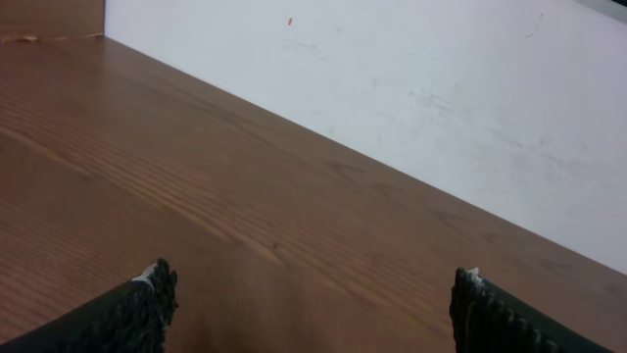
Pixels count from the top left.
Say the depth of the point at (x=574, y=52).
Answer: 48.1 cm.
how about the white wall seen at (x=411, y=88), is it farther than 92 cm from the camera
Answer: No.
Relative to the camera, is the point at (x=439, y=252) farther off than the point at (x=521, y=190)?
Answer: No.
